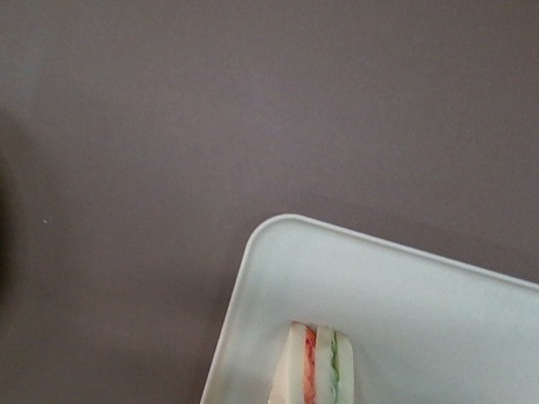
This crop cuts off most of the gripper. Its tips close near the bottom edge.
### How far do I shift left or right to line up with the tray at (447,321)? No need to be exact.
right by 18 cm

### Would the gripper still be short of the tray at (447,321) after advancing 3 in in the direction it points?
yes

